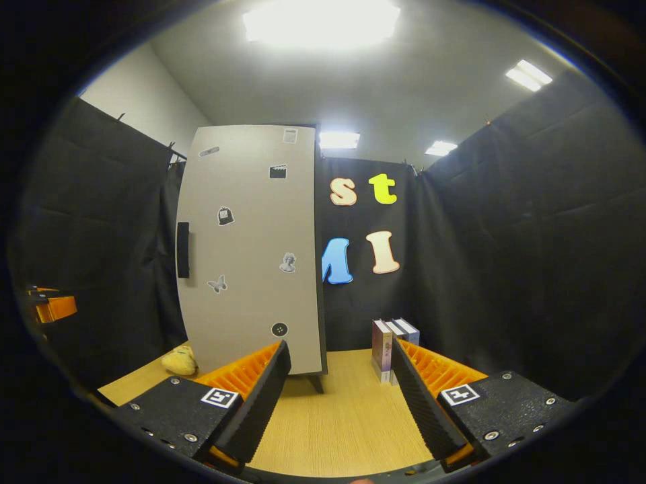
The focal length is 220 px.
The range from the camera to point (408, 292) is 120.1 centimetres.
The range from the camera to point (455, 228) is 102.3 centimetres.
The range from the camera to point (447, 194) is 109.7 centimetres.
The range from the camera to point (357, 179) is 148.6 centimetres.
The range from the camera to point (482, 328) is 70.6 centimetres.
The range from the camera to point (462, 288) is 90.0 centimetres.
